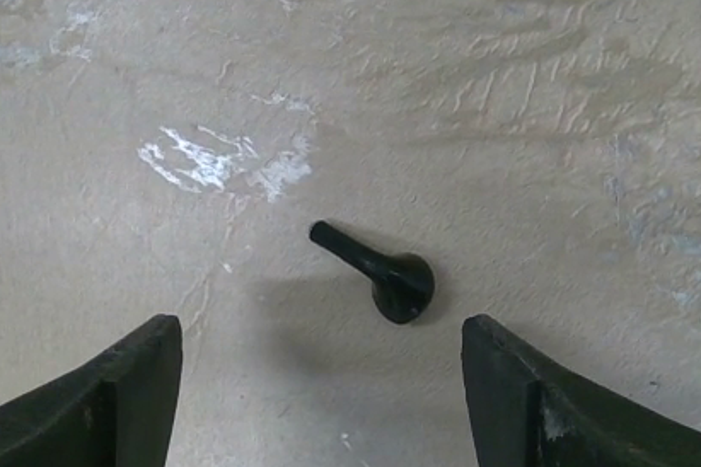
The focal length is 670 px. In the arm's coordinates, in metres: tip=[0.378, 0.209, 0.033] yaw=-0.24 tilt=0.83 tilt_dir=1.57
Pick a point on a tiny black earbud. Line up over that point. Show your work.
Tiny black earbud: pixel (377, 276)
Spot straight below the gripper: (340, 316)
Gap right in the picture ≈ 0.011 m
Gap up in the picture ≈ 0.012 m
Picture right, in the arm's axes = (cos(yaw), sin(yaw)) = (cos(-0.24), sin(-0.24)) = (0.971, -0.238)
Picture up, in the arm's axes = (-sin(yaw), cos(yaw)) = (0.238, 0.971)
Move = gap right · picture right + gap up · picture up = 0.011 · (0.971, -0.238) + 0.012 · (0.238, 0.971) = (0.014, 0.009) m
Goal = tip + move = (0.378, 0.209) + (0.014, 0.009) = (0.392, 0.218) m
Distance to move = √(0.014² + 0.009²) = 0.017 m
Lined up to begin with (within 0.02 m)? 0.017 < 0.02, so yes
